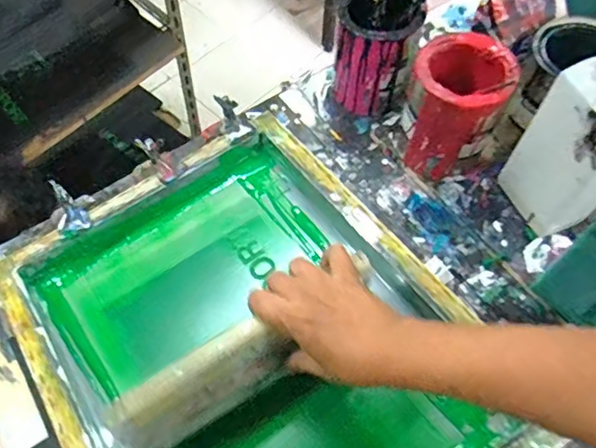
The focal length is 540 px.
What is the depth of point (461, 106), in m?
0.614
